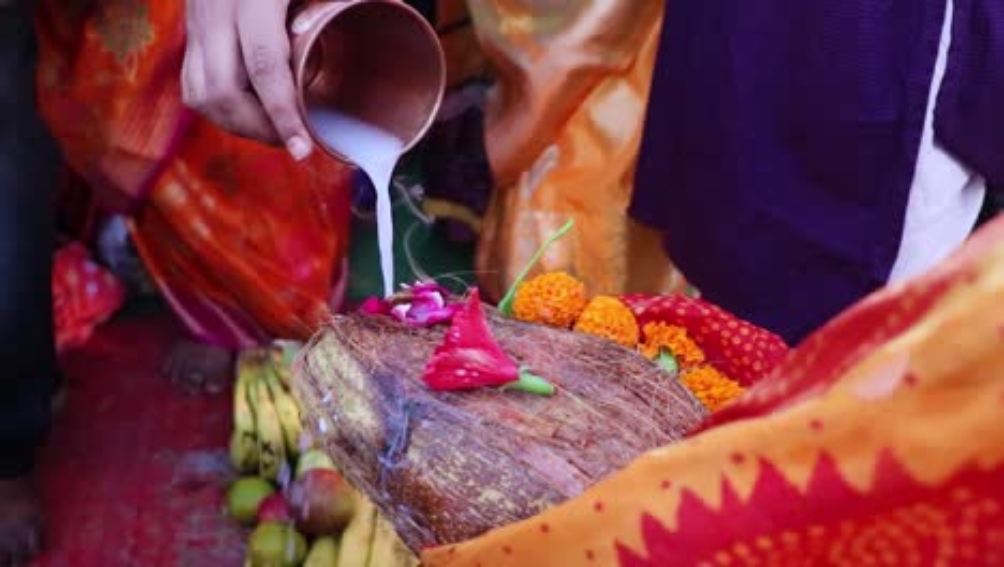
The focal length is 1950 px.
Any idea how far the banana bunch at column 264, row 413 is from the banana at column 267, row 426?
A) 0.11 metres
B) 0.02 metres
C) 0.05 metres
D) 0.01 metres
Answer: B)
